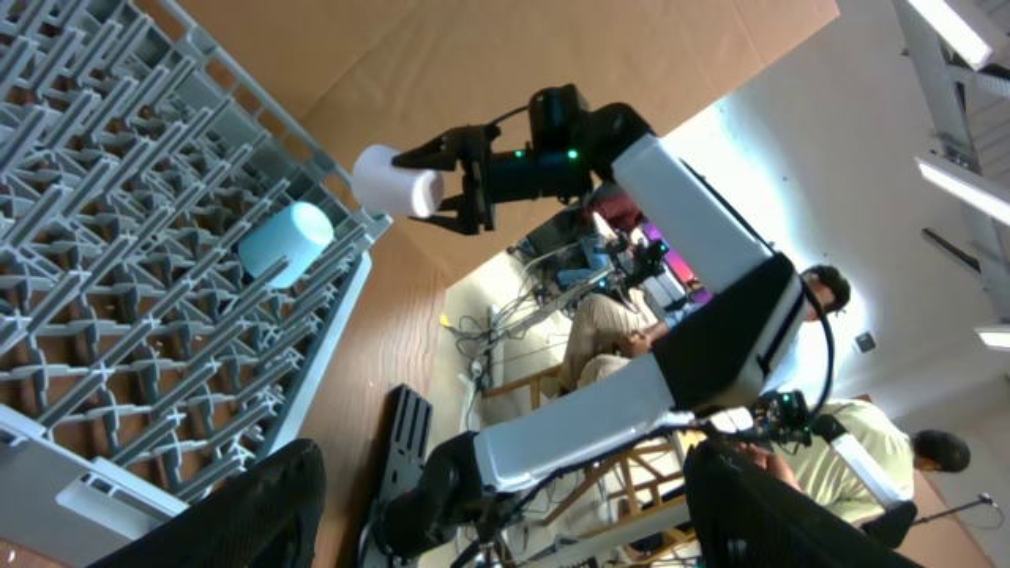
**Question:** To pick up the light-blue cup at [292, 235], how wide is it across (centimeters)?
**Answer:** That'd be about 6.3cm.

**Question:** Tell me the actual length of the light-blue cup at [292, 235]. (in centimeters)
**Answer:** Best guess, 10.4cm.

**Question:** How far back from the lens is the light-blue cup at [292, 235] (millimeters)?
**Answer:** Roughly 546mm.

